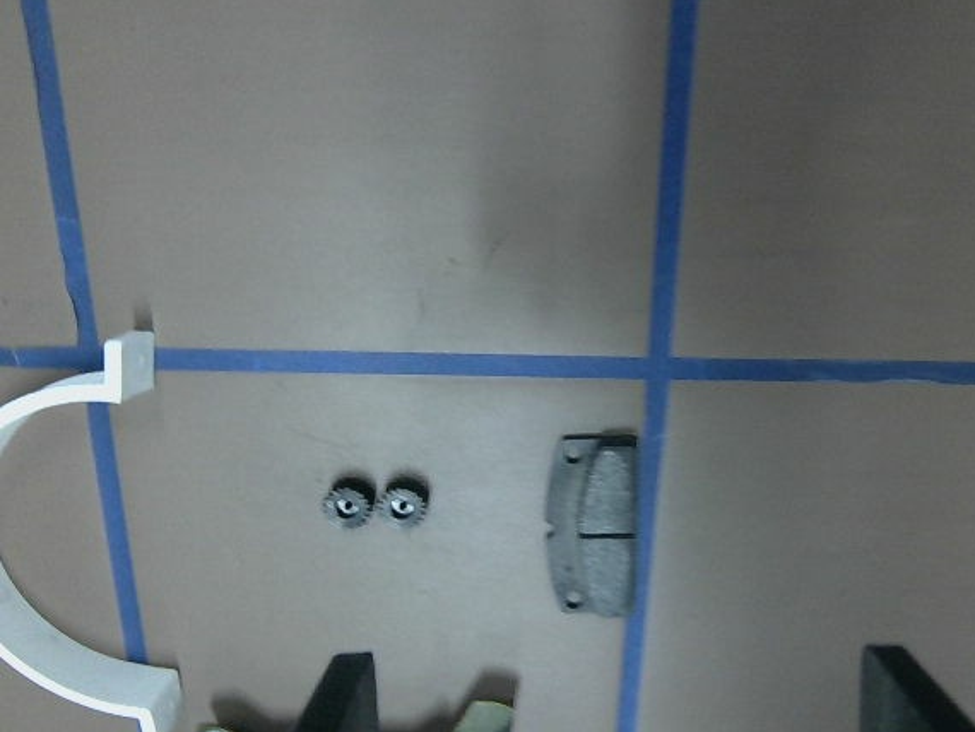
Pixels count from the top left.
Q: Is the closest approach of the TCP's axis to the gear seen at (348, 507) within 48 millimeters?
A) Yes
B) No
A: B)
Q: Would the hand remain short of the gear seen at (348, 507) following a 90 millimeters forward move along its axis?
A) No
B) Yes
A: B)
